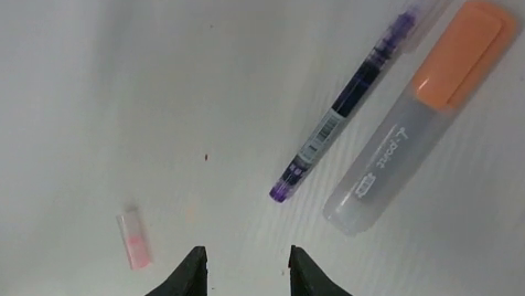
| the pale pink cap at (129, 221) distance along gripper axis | 10 cm |
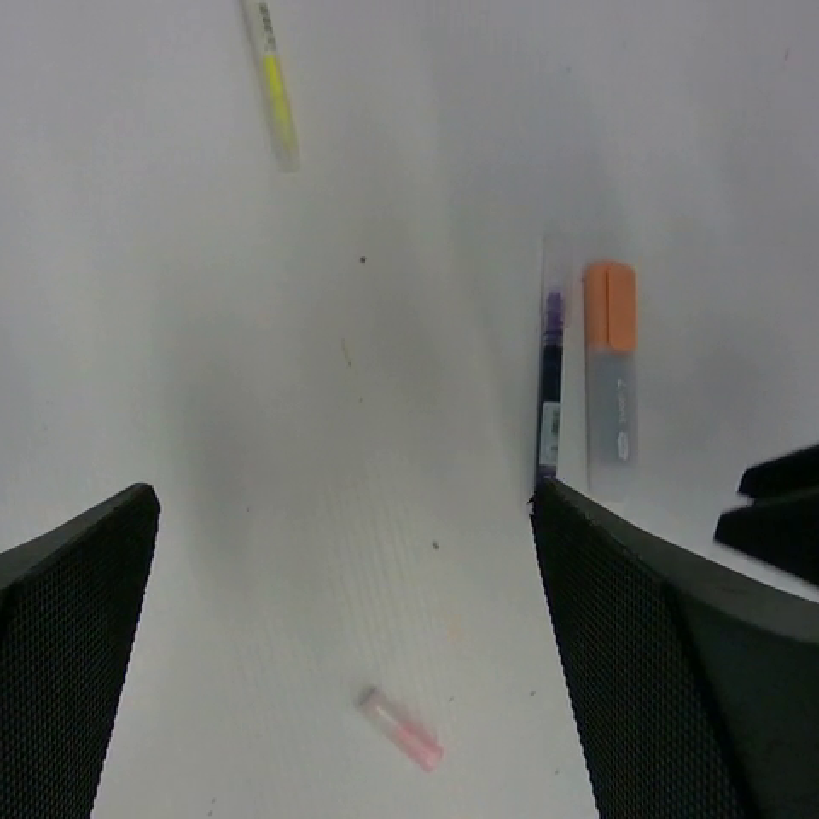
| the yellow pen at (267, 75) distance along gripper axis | 24 cm |
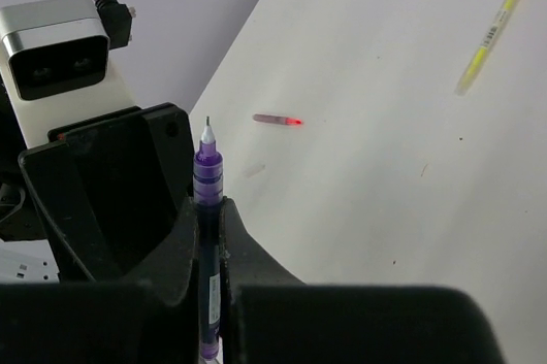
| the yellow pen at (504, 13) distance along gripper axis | 30 cm |
